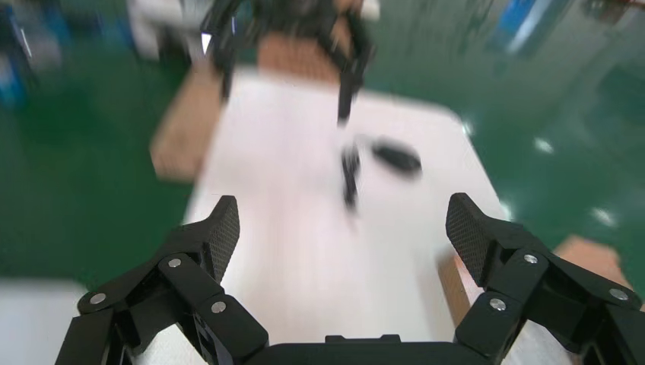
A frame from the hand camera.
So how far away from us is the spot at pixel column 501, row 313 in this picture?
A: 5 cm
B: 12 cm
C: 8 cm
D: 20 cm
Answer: C
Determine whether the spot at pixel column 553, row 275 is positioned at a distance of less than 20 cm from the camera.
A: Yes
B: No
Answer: A
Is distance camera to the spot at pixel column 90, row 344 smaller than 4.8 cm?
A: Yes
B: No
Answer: B
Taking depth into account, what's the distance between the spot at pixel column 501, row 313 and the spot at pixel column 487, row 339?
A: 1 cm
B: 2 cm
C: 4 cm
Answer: A
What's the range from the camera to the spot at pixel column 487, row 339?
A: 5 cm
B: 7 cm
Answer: B
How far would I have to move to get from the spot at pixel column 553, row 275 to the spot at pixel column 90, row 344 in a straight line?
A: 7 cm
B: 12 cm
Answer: B
